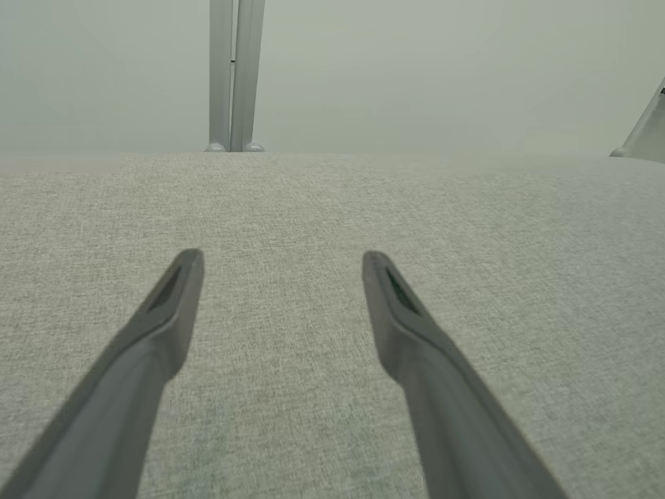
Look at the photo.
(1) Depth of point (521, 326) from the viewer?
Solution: 20.4 cm
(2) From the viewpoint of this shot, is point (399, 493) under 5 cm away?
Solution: no
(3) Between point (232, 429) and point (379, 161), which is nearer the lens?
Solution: point (232, 429)
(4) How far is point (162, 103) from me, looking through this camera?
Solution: 55.7 cm
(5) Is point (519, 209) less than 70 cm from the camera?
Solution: yes
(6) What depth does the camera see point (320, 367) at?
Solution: 15.9 cm
